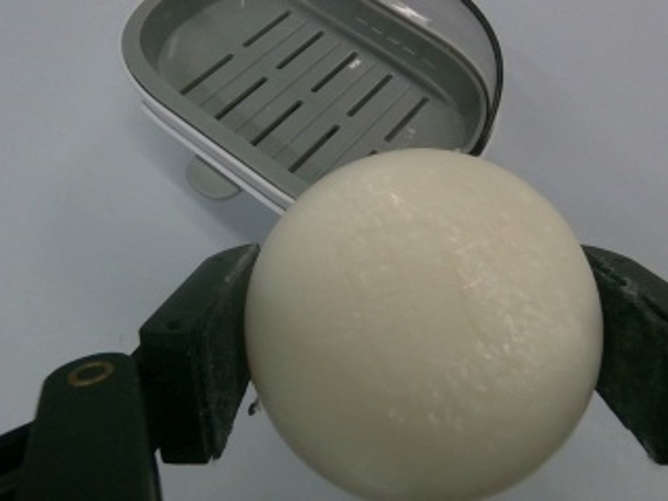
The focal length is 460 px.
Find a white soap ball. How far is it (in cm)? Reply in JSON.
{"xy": [424, 314], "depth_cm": 7.3}
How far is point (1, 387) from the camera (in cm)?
17.8
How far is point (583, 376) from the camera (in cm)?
7.6
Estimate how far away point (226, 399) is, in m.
0.075
